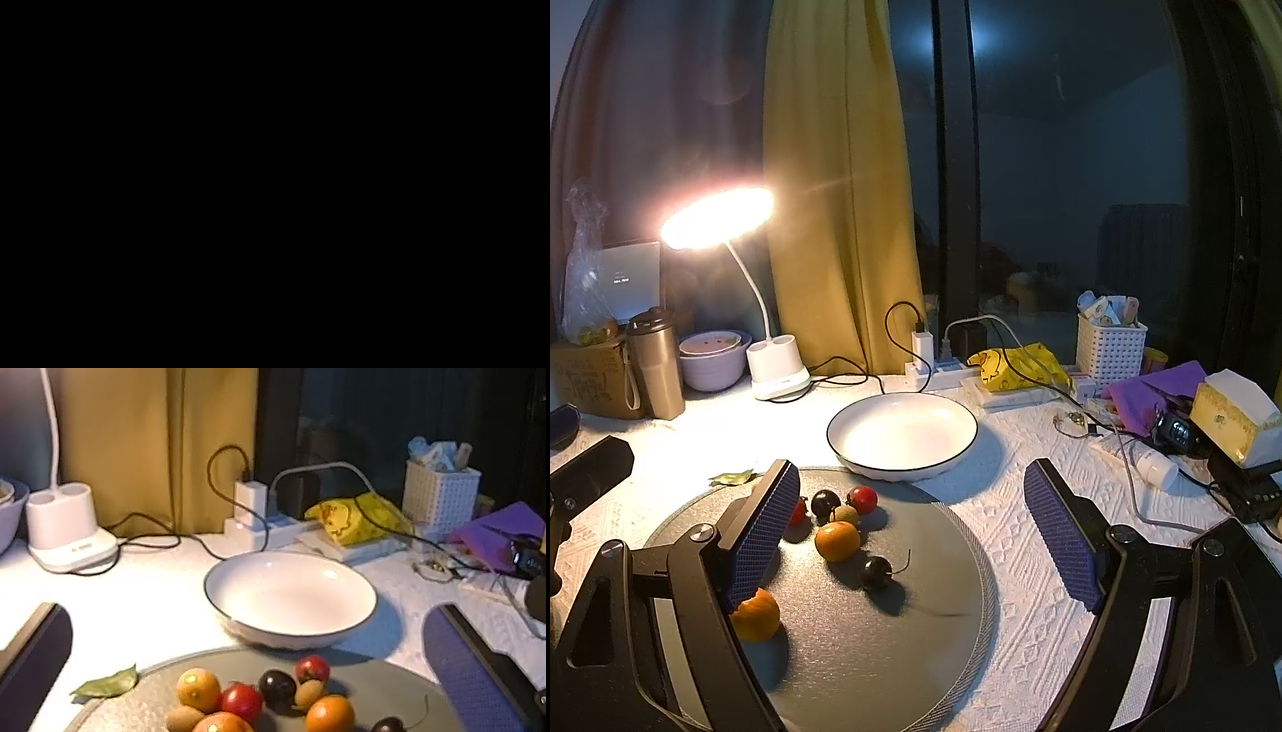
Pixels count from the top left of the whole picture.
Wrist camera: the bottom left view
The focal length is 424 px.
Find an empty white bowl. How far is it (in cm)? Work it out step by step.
Pixel: (290, 599)
Edges: (207, 600), (378, 600)
Span in pixels = 378 - 207 = 171 px
True span ≈ 17.4 cm
Distance = focal length × true span / span in pixels = 424 × 17.4 / 171 = 43.1 cm
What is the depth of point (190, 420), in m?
0.565
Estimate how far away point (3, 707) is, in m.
0.068
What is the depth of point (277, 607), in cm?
43.0
